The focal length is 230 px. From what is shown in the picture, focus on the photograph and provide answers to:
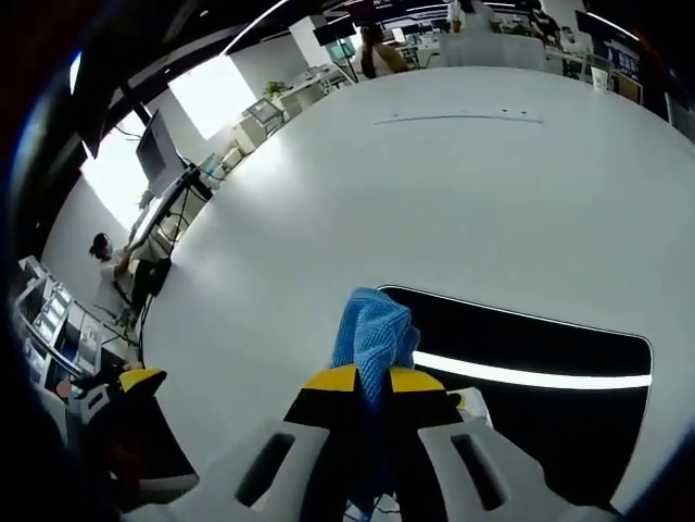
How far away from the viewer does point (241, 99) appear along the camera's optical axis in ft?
10.323

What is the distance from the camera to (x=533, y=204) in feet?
0.517

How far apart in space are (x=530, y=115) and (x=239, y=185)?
1.999ft

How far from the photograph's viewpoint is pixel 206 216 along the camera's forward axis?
1.427 feet

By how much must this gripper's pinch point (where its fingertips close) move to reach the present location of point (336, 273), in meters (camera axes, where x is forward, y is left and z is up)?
(0.066, 0.031, 0.048)

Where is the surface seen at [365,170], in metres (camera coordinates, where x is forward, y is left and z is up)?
(0.275, -0.007, 0.121)

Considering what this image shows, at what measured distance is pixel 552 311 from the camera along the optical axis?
10.8 cm

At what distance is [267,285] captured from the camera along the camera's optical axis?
0.713ft

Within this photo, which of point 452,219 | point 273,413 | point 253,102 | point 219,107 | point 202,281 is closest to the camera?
point 273,413

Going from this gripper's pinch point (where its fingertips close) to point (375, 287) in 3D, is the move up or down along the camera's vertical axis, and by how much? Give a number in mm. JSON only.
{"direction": "up", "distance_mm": 38}

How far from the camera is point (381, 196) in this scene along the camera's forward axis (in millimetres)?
232

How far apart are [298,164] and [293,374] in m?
0.345

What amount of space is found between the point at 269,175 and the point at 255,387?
0.378 m

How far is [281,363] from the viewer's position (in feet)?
0.527

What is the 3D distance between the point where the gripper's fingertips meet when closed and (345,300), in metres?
0.058

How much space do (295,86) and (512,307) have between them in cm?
497.4

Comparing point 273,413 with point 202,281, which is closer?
point 273,413

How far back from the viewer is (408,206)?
20.9cm

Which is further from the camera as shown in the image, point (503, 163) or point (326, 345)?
point (503, 163)

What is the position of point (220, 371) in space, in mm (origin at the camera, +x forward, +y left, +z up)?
(176, 136, -104)

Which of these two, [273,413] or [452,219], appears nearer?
[273,413]

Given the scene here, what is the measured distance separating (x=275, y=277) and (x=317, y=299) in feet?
0.206

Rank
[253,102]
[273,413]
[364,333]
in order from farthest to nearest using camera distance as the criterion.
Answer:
1. [253,102]
2. [273,413]
3. [364,333]

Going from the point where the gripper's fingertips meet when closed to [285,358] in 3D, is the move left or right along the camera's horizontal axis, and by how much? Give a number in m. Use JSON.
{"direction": "left", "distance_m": 0.070}

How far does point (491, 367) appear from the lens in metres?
0.106

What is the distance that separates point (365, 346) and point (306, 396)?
0.041m

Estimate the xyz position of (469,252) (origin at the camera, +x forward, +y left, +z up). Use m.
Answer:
(0.158, -0.082, 0.009)
